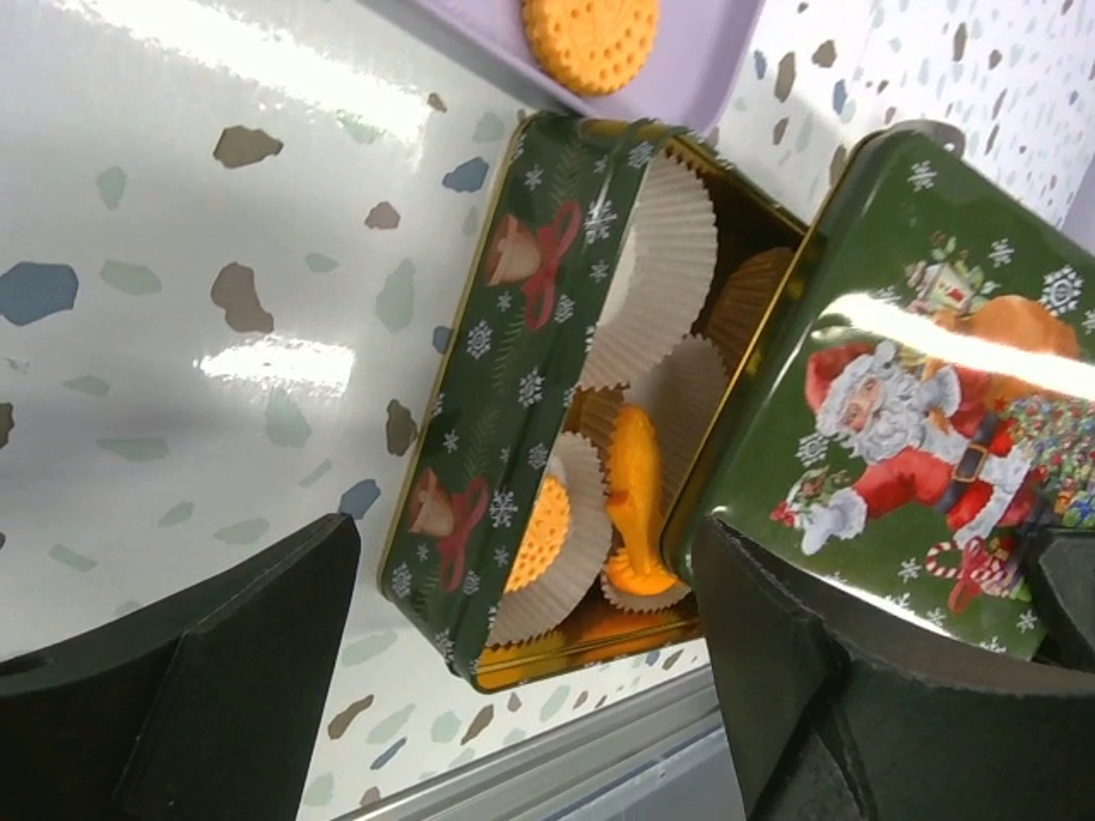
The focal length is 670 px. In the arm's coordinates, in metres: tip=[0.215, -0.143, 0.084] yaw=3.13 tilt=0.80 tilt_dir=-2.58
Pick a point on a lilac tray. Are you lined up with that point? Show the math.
Lilac tray: at (681, 86)
Going straight down, the gripper lands at: (364, 416)
Offset right in the picture: about 0.129 m
Offset up in the picture: about 0.092 m
Picture right, in the arm's axes = (cos(yaw), sin(yaw)) = (cos(3.13), sin(3.13)) = (-1.000, 0.012)
Picture up, in the arm's axes = (-sin(yaw), cos(yaw)) = (-0.012, -1.000)
Move = offset right * picture right + offset up * picture up = 0.129 * (-1.000, 0.012) + 0.092 * (-0.012, -1.000) = (-0.130, -0.090) m
Goal = tip + move = (0.215, -0.143) + (-0.130, -0.090) = (0.085, -0.233) m
Distance to move = sqrt((-0.130)^2 + (-0.090)^2) = 0.158 m
Lined up (within 0.02 m)? 0.158 >= 0.02, so no
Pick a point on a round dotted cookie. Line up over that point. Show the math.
Round dotted cookie: at (591, 43)
Going straight down, the gripper lands at: (364, 416)
Offset right in the picture: about 0.073 m
Offset up in the picture: about 0.101 m
Picture right, in the arm's axes = (cos(yaw), sin(yaw)) = (cos(3.13), sin(3.13)) = (-1.000, 0.012)
Picture up, in the arm's axes = (-sin(yaw), cos(yaw)) = (-0.012, -1.000)
Move = offset right * picture right + offset up * picture up = 0.073 * (-1.000, 0.012) + 0.101 * (-0.012, -1.000) = (-0.074, -0.100) m
Goal = tip + move = (0.215, -0.143) + (-0.074, -0.100) = (0.141, -0.243) m
Distance to move = sqrt((-0.074)^2 + (-0.100)^2) = 0.124 m
Lined up before moving (within 0.02 m)? 0.124 >= 0.02, so no
